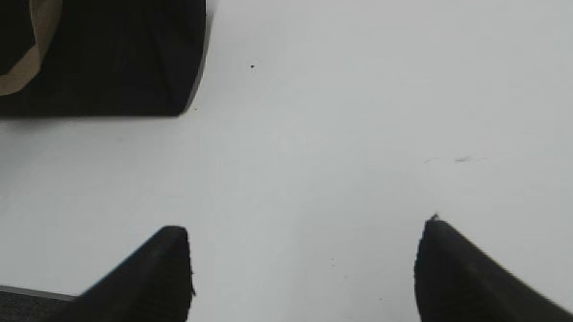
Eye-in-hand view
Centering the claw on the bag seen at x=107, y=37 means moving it 14.7 centimetres to the left and 1.0 centimetres up.
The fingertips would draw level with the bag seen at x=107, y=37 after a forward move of 27.7 centimetres.
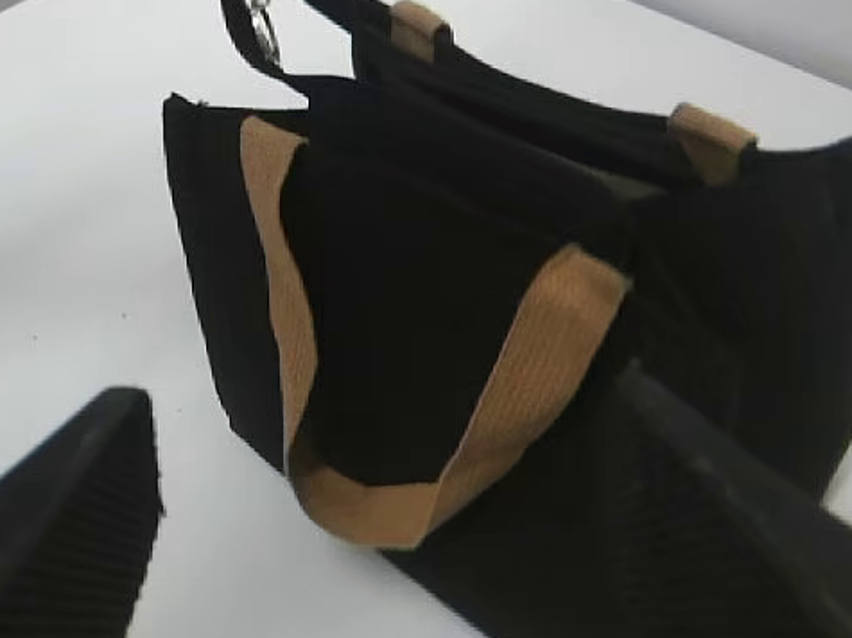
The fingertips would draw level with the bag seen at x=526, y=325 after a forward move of 12.6 centimetres.
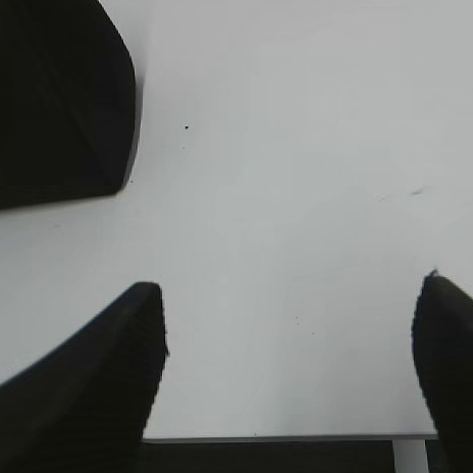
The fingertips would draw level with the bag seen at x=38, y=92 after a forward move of 25.8 centimetres.
